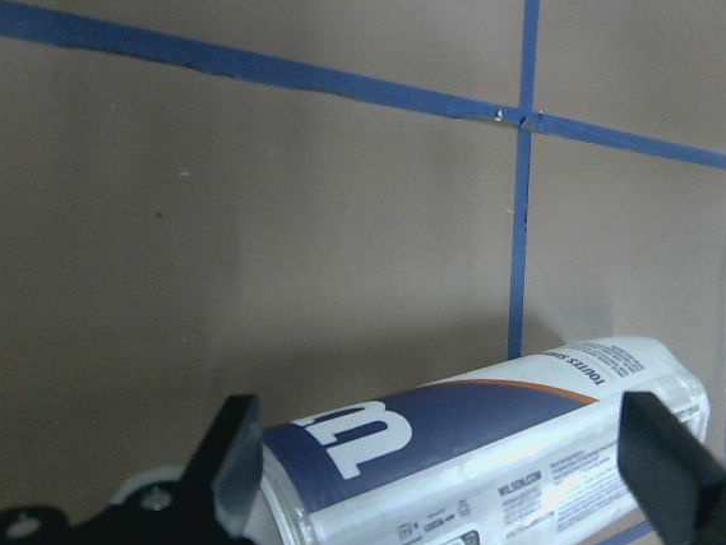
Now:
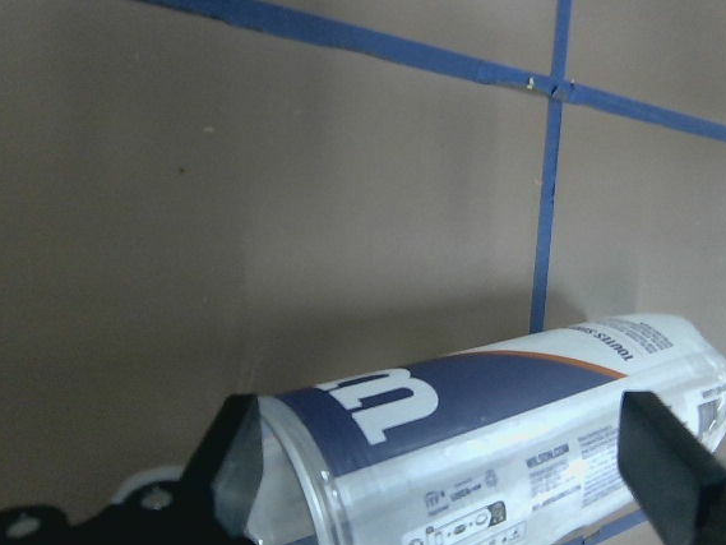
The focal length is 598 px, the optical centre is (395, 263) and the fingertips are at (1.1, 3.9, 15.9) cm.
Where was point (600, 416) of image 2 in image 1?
[572, 442]
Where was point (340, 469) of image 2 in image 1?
[314, 505]
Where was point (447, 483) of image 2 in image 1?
[420, 515]
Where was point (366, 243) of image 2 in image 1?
[344, 276]
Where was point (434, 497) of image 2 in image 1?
[407, 529]
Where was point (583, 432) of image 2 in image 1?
[556, 458]
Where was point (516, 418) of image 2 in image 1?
[488, 446]
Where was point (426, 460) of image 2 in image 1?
[399, 492]
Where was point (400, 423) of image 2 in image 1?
[373, 456]
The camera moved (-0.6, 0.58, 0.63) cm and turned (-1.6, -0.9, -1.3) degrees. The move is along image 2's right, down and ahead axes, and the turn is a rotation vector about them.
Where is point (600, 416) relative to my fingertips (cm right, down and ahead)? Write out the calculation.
In image 1: (572, 442)
Lens distortion: small
Without the rotation = (572, 442) rotated by (1.6, 0.9, 1.3) degrees = (577, 429)
Shift in x = 577 - 600 = -23 px
Pixels from centre = 577 - 395 = 182 px
Depth = (focal length × move right - pixels from centre × move ahead) / shift = (598 × (-0.6) - 182 × 0.63) / (-23) = (-358.8 - 114.66) / (-23) = -473.46 / (-23) = 20.6 cm
Right of the camera = (x - centre x) × depth / focal length = (600 - 395) × 20.6 / 598 = 7.1 cm
Down from the camera = (y - centre y) × depth / focal length = (416 - 263) × 20.6 / 598 = 5.3 cm
Offset = (right, down, depth) - fingertips = (7.1, 5.3, 20.6) - (1.1, 3.9, 15.9) = (6.0, 1.4, 4.7) cm
Between the fingers? no
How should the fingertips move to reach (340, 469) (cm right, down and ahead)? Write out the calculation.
In image 1: (314, 505)
Lens distortion: small
Without the rotation = (314, 505) rotated by (1.6, 0.9, 1.3) degrees = (319, 484)
Shift in x = 319 - 340 = -21 px
Pixels from centre = 319 - 395 = -76 px
Depth = (focal length × move right - pixels from centre × move ahead) / shift = (598 × (-0.6) - (-76) × 0.63) / (-21) = (-358.8 - (-47.88)) / (-21) = -310.92 / (-21) = 14.8 cm
Right of the camera = (x - centre x) × depth / focal length = (340 - 395) × 14.8 / 598 = -1.4 cm
Down from the camera = (y - centre y) × depth / focal length = (469 - 263) × 14.8 / 598 = 5.1 cm
Offset = (right, down, depth) - fingertips = (-1.4, 5.1, 14.8) - (1.1, 3.9, 15.9) = (-2.5, 1.2, -1.1) cm
Between the fingers? maybe
